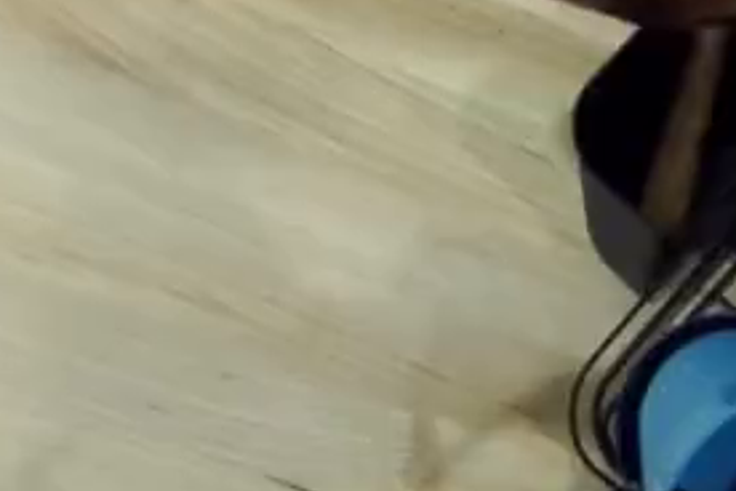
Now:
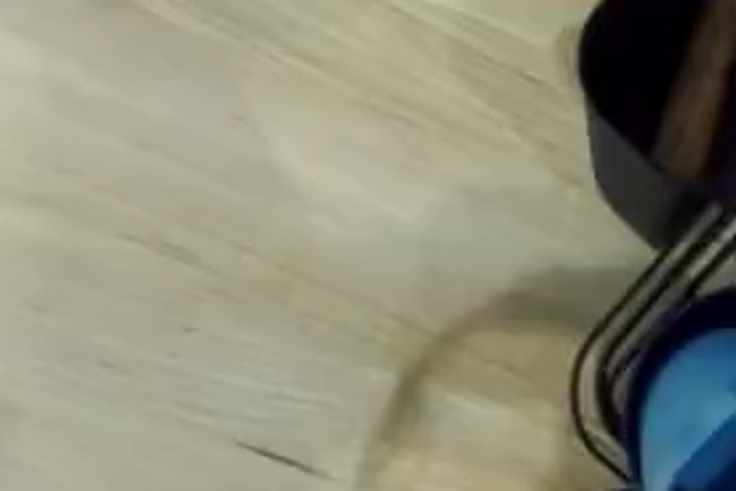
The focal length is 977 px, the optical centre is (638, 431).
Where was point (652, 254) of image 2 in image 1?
[639, 299]
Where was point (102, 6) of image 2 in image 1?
[158, 97]
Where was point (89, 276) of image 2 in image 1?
[139, 329]
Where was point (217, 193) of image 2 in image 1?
[254, 255]
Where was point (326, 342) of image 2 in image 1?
[350, 386]
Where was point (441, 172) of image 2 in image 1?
[453, 234]
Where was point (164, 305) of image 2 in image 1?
[205, 354]
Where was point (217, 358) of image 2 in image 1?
[251, 401]
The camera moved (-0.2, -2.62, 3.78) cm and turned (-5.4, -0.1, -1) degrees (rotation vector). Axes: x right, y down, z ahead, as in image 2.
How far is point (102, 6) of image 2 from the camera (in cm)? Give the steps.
Same point in image 1: (158, 97)
Lens distortion: small
Without the rotation = (158, 97) rotated by (5.4, 0.1, 1) degrees = (149, -18)
Parallax in x = 149 − 102 = 47 px
Pixels from centre = 149 − 638 = -489 px
Depth = (focal length × move right − pixels from centre × move ahead) ÷ parallax = (977 × (-0.2) − (-489) × 3.78) ÷ 47 = (-195.4 − (-1848.42)) ÷ 47 = 1653.02 ÷ 47 = 35.2 cm
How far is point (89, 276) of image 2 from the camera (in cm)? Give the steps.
Same point in image 1: (139, 329)
Lens distortion: small
Without the rotation = (139, 329) rotated by (5.4, 0.1, 1) degrees = (136, 226)
Parallax in y = 226 − 276 = -50 px
Pixels from centre = 226 − 431 = -205 px
Depth = (focal length × move down − pixels from centre × move ahead) ÷ parallax = (977 × (-2.62) − (-205) × 3.78) ÷ (-50) = (-2559.74 − (-774.9)) ÷ (-50) = -1784.84 ÷ (-50) = 35.7 cm
